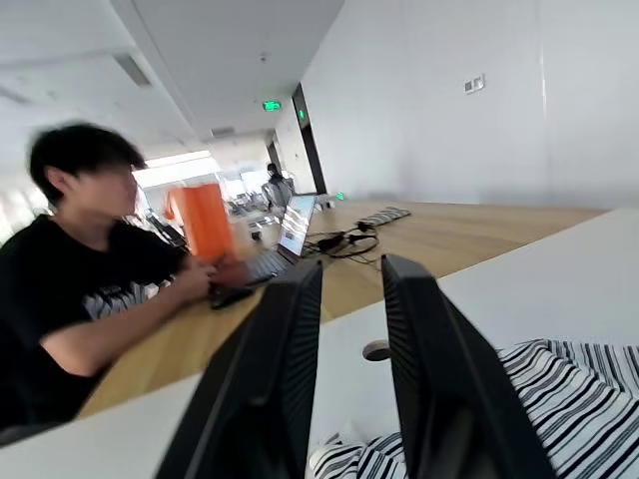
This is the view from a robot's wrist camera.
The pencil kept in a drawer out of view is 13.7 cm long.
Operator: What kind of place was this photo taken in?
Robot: It was taken indoors, in what looks like an office with long desks.
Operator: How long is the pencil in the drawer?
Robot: The pencil in the drawer is 13.7 cm long.
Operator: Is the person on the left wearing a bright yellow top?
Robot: No
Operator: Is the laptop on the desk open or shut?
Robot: Open
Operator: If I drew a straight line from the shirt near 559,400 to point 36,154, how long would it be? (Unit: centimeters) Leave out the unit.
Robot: 101
